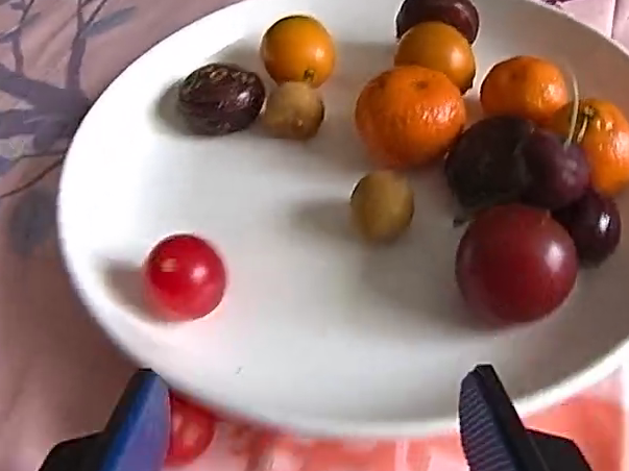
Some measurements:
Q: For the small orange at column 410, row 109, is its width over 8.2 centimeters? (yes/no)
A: No.
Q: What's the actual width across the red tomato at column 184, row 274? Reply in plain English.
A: Maybe 2.8 centimeters.
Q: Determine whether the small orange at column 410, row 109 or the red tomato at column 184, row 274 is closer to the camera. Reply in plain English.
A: The red tomato, by the look of it.
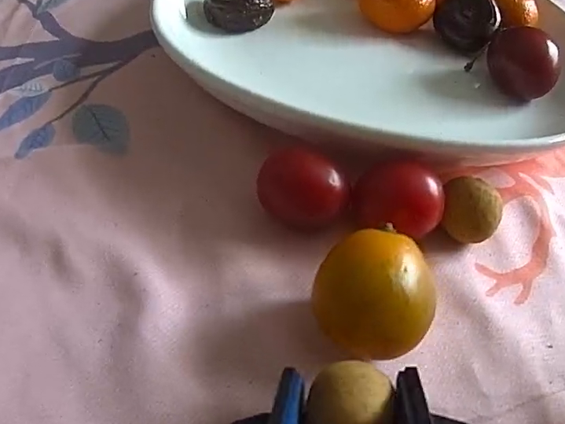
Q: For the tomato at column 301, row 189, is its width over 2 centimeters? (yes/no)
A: Yes.
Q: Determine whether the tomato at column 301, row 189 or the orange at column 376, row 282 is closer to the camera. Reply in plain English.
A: The orange, by the look of it.
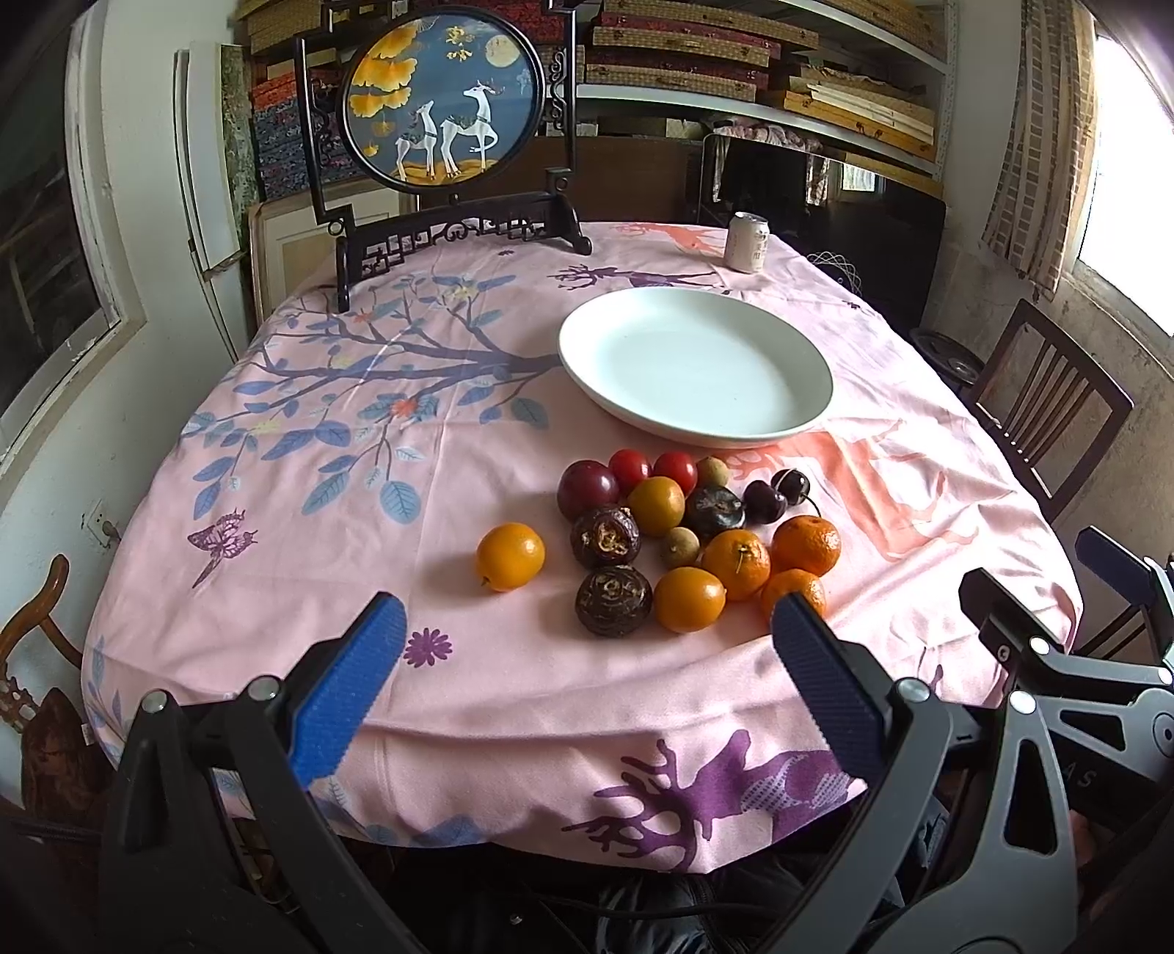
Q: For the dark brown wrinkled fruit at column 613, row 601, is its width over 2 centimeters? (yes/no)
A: Yes.
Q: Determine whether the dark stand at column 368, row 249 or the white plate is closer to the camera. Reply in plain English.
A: The white plate, by the look of it.
